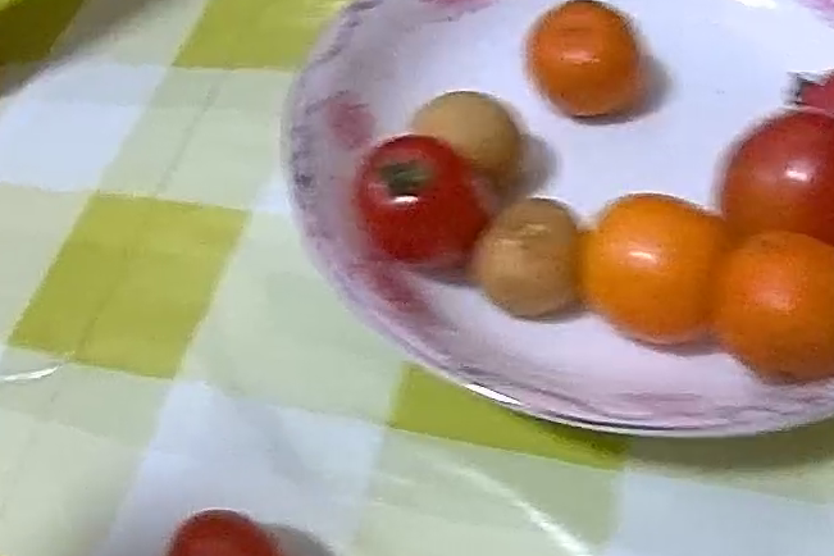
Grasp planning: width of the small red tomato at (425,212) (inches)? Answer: 1.2
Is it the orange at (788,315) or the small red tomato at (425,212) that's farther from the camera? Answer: small red tomato
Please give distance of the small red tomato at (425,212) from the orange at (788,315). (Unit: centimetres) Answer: 8.0
